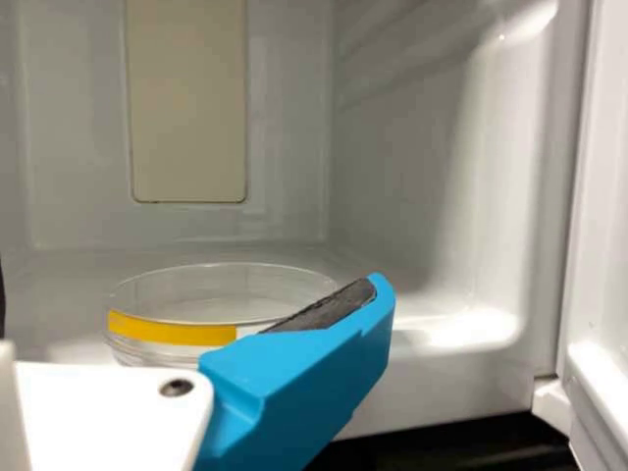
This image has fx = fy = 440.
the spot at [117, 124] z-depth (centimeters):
34.0
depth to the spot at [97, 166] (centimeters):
34.2
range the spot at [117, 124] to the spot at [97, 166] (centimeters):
3.6
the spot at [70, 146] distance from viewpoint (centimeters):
33.6
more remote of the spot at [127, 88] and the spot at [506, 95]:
spot at [127, 88]
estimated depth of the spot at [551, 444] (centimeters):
17.2
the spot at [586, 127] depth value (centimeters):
15.3
